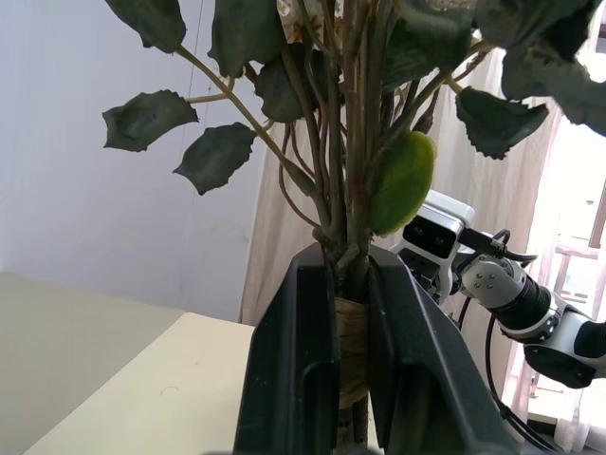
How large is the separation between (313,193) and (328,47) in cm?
3.2

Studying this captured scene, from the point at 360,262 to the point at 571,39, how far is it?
2.43 inches

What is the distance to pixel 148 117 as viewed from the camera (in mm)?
104

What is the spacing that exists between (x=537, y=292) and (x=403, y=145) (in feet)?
1.119

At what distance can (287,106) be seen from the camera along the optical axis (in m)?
0.090

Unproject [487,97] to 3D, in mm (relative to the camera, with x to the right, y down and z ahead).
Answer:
(47, -33, 94)

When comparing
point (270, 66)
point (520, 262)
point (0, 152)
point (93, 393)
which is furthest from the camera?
point (0, 152)

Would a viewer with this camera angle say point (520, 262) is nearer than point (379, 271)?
No

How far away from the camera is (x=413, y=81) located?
0.281 ft

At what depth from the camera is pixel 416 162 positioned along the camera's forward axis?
0.081m

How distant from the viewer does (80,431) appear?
1.271ft

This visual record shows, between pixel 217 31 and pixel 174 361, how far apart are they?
0.543 metres

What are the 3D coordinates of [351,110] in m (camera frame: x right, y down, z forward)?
(0.010, -0.024, 0.078)

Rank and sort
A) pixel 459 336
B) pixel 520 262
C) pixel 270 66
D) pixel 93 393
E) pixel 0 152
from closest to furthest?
pixel 459 336 < pixel 270 66 < pixel 520 262 < pixel 93 393 < pixel 0 152

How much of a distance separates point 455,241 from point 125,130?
253 millimetres

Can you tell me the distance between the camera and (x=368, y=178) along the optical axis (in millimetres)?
81

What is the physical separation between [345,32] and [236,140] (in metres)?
0.043

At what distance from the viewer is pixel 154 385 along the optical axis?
1.582ft

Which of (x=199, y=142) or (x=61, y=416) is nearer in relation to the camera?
(x=199, y=142)

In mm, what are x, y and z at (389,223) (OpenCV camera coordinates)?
(19, -1, 82)

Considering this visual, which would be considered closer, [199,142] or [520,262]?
[199,142]

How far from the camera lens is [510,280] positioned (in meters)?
0.324

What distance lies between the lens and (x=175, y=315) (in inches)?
27.06
